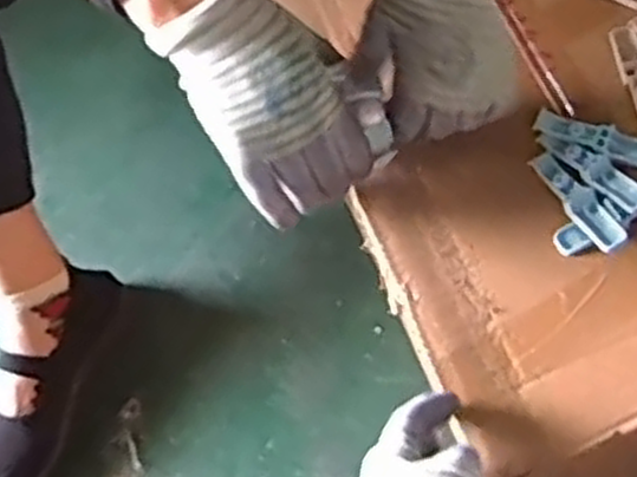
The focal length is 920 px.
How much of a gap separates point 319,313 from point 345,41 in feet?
1.105

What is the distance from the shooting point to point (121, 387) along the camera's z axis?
0.964 metres

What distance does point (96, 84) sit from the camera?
3.843 ft

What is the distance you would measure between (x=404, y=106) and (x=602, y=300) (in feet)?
0.620

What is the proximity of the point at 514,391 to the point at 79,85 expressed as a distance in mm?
772

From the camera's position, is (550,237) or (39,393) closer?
(550,237)

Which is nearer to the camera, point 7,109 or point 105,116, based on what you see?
point 7,109

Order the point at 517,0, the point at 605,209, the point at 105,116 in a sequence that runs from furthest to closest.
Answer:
the point at 105,116
the point at 517,0
the point at 605,209

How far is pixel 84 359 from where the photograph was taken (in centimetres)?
96.4

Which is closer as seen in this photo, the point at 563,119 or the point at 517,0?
the point at 563,119

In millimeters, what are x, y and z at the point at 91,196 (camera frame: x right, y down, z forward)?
(-251, -50, 1106)

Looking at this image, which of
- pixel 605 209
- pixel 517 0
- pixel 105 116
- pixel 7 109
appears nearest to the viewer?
pixel 605 209

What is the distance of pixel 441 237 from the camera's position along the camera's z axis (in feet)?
2.112

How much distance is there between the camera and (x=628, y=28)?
684mm

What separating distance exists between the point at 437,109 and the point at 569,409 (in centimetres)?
21.6

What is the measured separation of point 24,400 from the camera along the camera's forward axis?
0.923 m

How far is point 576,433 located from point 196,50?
33.2cm

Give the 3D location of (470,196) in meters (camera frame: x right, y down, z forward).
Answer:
(0.109, -0.030, 0.654)

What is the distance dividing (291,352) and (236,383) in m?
0.060

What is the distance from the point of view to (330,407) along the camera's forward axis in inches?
37.18

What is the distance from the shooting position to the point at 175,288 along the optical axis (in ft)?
3.319

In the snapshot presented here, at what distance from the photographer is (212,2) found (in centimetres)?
57.9

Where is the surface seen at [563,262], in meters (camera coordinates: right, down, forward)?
(0.167, 0.017, 0.618)
